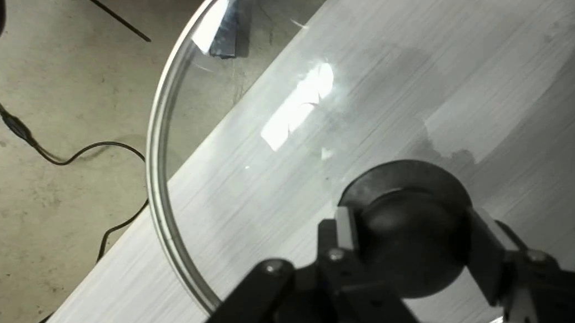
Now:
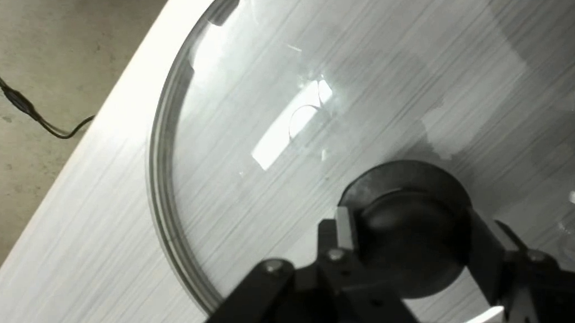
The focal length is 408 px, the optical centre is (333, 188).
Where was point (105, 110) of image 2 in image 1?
[205, 147]
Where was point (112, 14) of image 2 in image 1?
[119, 49]
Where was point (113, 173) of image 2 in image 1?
[203, 197]
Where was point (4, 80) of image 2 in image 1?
[4, 106]
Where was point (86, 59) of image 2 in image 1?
[89, 90]
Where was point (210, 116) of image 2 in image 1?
[290, 155]
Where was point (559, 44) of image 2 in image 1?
[556, 114]
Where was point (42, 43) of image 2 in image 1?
[47, 72]
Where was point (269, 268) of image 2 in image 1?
on the gripper
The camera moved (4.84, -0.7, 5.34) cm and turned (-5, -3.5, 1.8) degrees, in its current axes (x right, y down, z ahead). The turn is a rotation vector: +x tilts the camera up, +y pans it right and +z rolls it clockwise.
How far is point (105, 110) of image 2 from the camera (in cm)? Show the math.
In image 1: (205, 147)
Lens distortion: small
With the camera's turn undone = (205, 147) rotated by (5, 3.5, -1.8) degrees = (229, 115)
Disparity in x = 229 - 105 = 124 px
Pixels from centre = 229 - 333 = -104 px
Depth = (focal length × move right - pixels from centre × move ahead) / disparity = (408 × 4.84 - (-104) × 5.34) / 124 = (1974.72 - (-555.36)) / 124 = 2530.08 / 124 = 20.4 cm
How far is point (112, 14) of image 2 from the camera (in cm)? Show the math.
In image 1: (119, 49)
Lens distortion: small
With the camera's turn undone = (119, 49) rotated by (5, 3.5, -1.8) degrees = (139, 19)
Disparity in x = 139 - 112 = 27 px
Pixels from centre = 139 - 333 = -194 px
Depth = (focal length × move right - pixels from centre × move ahead) / disparity = (408 × 4.84 - (-194) × 5.34) / 27 = (1974.72 - (-1035.96)) / 27 = 3010.68 / 27 = 111.5 cm
